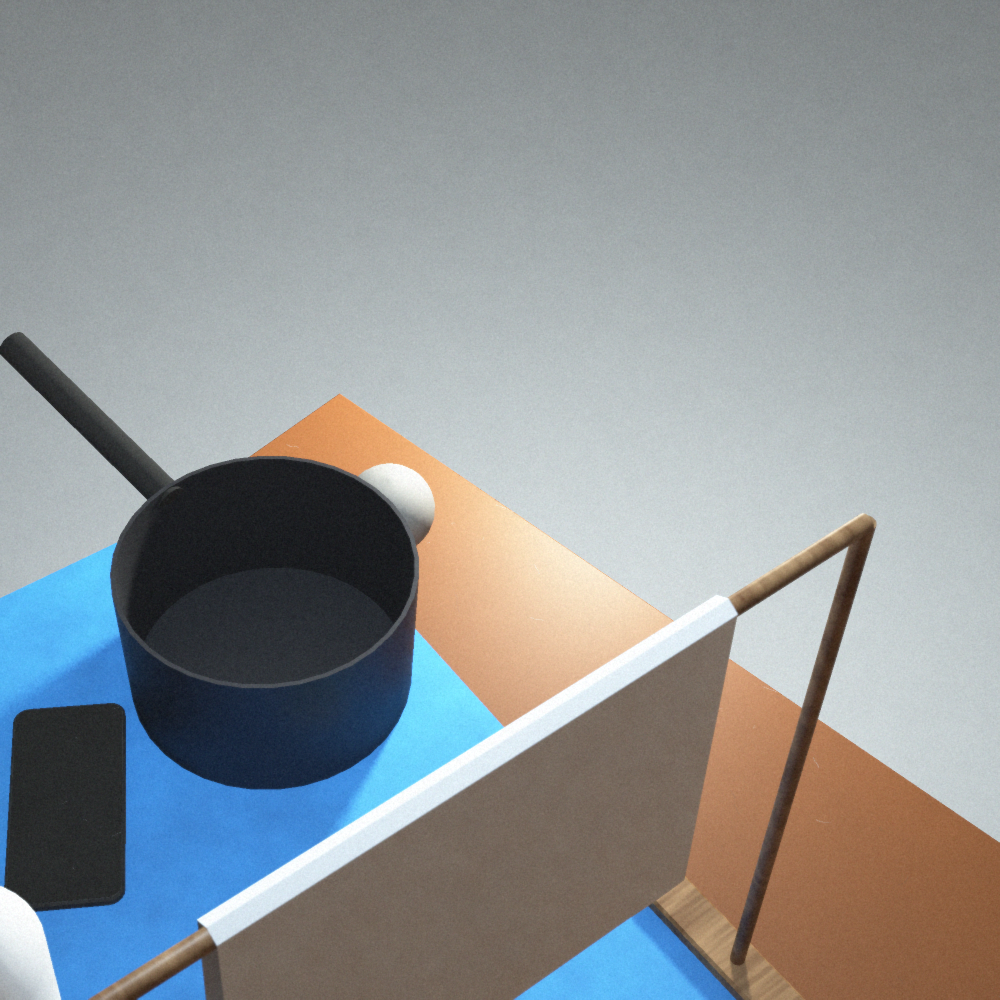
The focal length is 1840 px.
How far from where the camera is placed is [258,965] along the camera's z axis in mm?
704

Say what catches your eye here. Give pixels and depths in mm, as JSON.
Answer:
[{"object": "phone", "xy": [67, 807], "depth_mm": 1188}]

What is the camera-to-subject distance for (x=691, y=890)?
116.7 centimetres

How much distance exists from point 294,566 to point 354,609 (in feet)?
0.192

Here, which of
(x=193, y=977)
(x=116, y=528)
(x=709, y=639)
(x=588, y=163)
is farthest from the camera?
(x=588, y=163)

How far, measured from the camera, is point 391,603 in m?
1.301

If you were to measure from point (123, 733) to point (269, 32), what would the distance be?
1.929 m

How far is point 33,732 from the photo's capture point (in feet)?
4.025

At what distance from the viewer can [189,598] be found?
51.88 inches

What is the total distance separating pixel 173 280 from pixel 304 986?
1.875 m

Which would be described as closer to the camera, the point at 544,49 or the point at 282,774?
the point at 282,774

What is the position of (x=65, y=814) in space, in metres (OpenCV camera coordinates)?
(-0.280, 0.203, 1.185)

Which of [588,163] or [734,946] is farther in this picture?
[588,163]

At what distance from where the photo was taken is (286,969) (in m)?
0.721

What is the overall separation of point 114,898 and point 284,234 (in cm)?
157.3

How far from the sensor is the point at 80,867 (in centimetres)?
115.9

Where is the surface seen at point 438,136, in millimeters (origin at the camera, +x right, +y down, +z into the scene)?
(-93, -548, 2767)

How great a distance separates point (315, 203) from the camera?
2.641m
